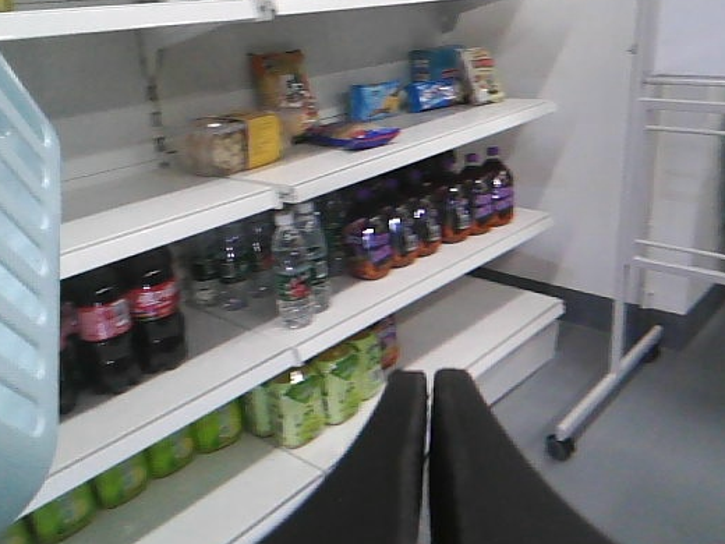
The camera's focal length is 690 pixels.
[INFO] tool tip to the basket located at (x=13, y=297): 15.1 cm
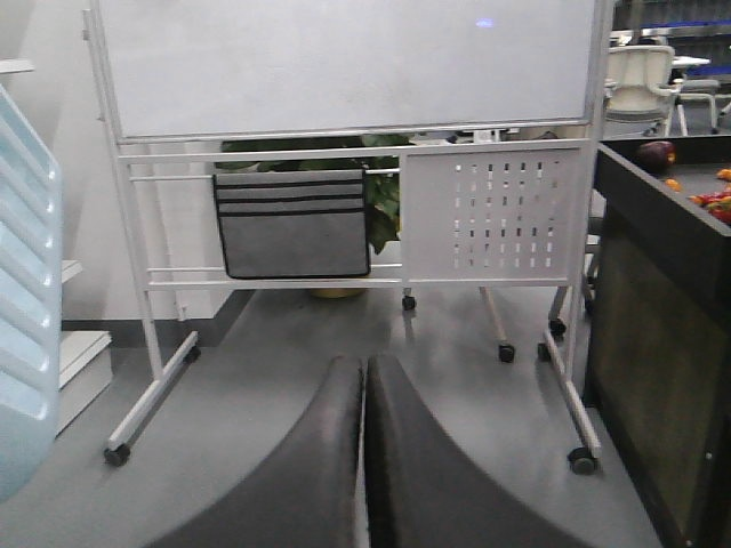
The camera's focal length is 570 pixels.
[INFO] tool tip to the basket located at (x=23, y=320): 17.9 cm
